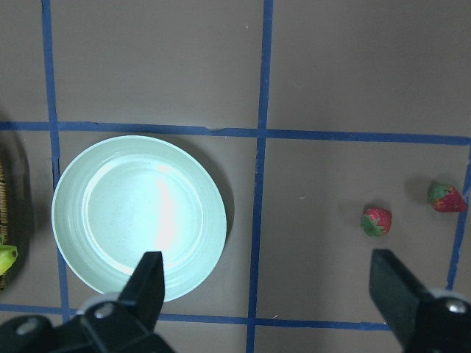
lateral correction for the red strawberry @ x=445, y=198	right
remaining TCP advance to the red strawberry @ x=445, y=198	21.5 centimeters
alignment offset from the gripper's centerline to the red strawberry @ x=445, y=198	20.5 centimeters to the right; 3.0 centimeters down
